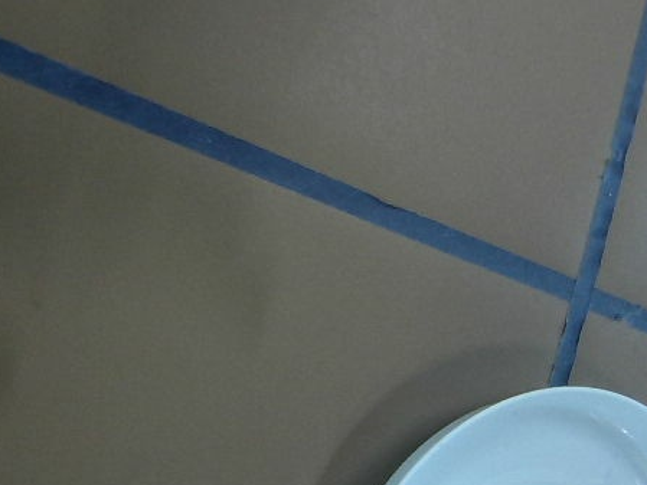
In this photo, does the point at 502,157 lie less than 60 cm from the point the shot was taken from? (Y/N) Y
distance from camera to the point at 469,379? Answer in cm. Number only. 25.7
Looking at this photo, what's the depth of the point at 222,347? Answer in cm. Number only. 22.0
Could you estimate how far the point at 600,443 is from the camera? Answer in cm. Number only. 27.2
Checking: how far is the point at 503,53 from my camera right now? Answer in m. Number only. 0.264
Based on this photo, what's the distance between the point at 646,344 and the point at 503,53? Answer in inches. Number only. 5.4
